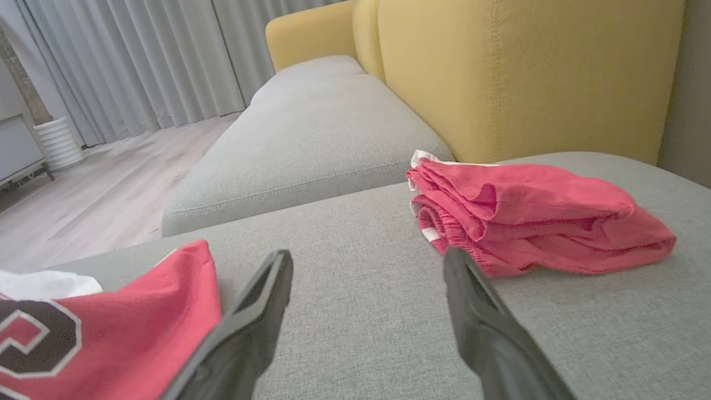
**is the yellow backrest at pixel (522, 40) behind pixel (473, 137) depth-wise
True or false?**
false

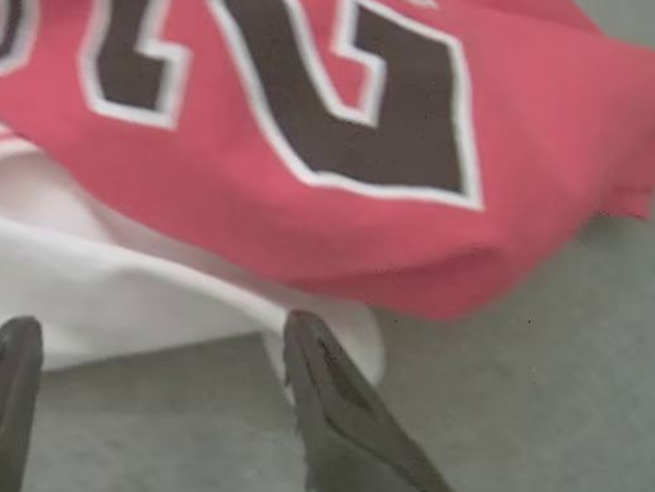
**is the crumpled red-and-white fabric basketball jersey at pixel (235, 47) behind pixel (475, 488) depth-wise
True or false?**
false

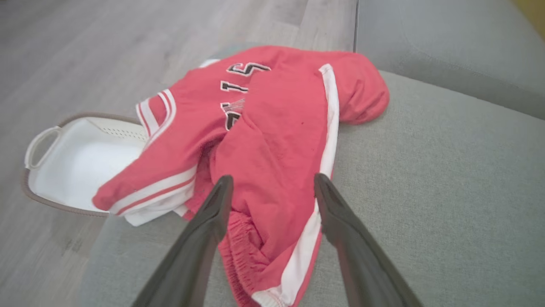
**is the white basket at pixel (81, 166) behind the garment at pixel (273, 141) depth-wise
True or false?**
true

